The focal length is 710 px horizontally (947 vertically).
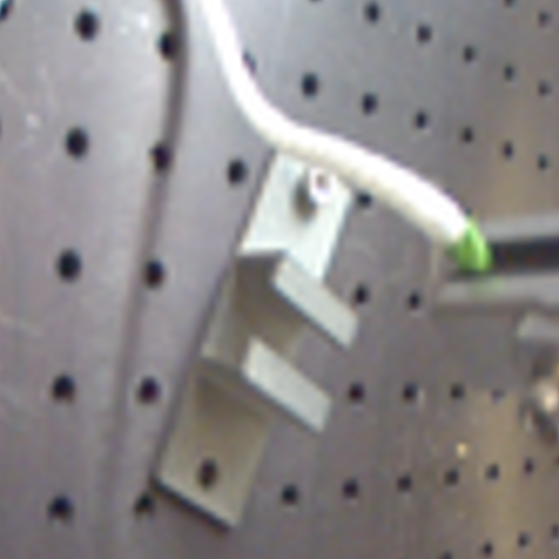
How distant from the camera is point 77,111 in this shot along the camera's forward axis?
0.606 feet

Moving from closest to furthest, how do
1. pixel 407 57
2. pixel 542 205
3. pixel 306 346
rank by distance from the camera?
pixel 306 346 < pixel 407 57 < pixel 542 205

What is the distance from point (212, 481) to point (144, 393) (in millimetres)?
29

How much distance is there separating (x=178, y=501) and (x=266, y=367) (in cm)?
4.5

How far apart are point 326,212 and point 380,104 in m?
0.040

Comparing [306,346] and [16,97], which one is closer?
[16,97]

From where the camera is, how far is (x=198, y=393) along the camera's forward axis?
0.202m

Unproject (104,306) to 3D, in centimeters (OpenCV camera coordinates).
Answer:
(-4.8, 0.5, 19.0)

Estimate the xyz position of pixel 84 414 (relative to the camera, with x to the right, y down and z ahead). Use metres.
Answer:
(-0.053, 0.027, 0.187)

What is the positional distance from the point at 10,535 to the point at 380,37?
171 mm

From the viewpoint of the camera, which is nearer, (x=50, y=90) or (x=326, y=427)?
(x=50, y=90)

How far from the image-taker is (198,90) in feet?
0.671

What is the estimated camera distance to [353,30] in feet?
0.774

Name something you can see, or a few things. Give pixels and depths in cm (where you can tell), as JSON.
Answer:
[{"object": "white cable", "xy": [218, 30]}, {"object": "slanted grey fixture", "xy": [279, 340]}, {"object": "black perforated board", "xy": [50, 407], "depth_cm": 18.1}]

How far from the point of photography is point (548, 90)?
29.9 cm

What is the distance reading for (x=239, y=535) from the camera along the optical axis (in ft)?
0.701

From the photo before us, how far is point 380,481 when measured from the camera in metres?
0.245

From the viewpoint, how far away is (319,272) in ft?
0.739
